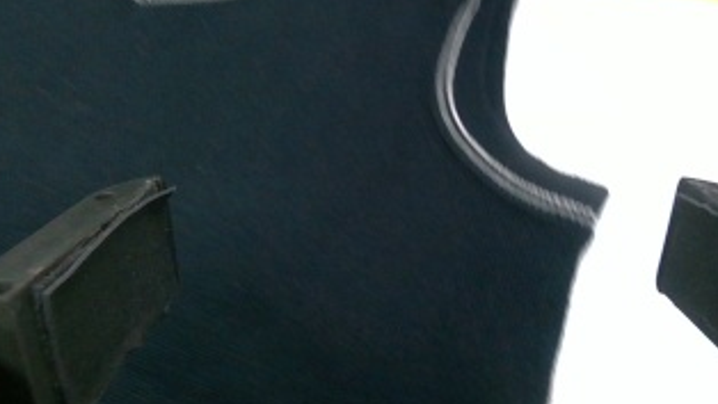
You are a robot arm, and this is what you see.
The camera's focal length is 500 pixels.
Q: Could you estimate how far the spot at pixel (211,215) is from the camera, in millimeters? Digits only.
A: 170
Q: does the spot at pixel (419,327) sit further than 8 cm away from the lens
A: yep
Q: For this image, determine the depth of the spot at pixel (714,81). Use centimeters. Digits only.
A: 25.1
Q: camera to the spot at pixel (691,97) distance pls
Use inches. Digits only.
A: 9.5
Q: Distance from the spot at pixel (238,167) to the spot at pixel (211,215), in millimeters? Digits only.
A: 24
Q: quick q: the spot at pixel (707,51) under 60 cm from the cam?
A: yep
